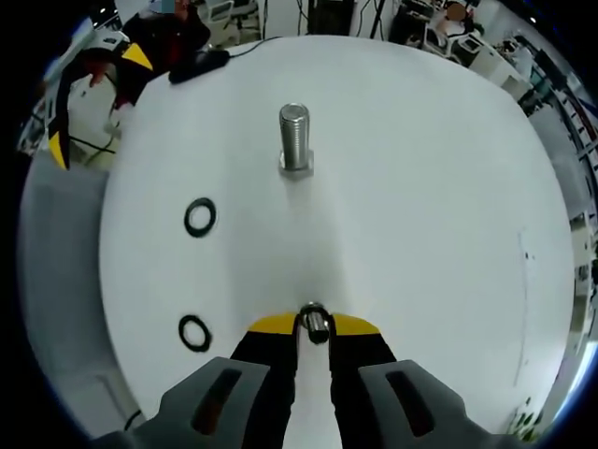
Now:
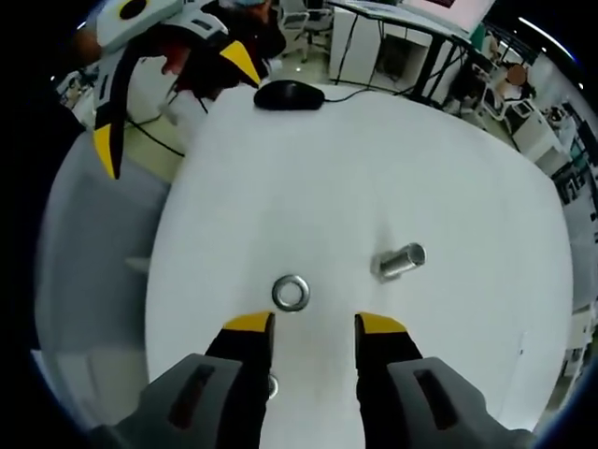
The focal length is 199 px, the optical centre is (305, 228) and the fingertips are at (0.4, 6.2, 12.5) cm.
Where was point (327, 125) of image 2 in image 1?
[235, 76]
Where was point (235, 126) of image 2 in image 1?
[157, 107]
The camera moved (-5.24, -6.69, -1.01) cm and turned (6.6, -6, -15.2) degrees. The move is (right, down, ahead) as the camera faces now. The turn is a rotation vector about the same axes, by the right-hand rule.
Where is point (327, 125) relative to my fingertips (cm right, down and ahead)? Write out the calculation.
Same point in image 1: (235, 76)
Lens distortion: too large to triangulate
Depth by eye ~ 25.1 cm
Right of the camera ~ 3.0 cm
Down from the camera ~ -14.4 cm
Offset = (right, down, depth) - fingertips = (3.0, -14.4, 25.1) - (0.4, 6.2, 12.5) = (2.6, -20.6, 12.6) cm
Between the fingers? no
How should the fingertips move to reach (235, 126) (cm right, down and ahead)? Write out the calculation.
Same point in image 1: (157, 107)
Lens distortion: too large to triangulate
Depth by eye ~ 25.3 cm
Right of the camera ~ -10.3 cm
Down from the camera ~ -15.0 cm
Offset = (right, down, depth) - fingertips = (-10.3, -15.0, 25.3) - (0.4, 6.2, 12.5) = (-10.7, -21.2, 12.8) cm
Between the fingers? no
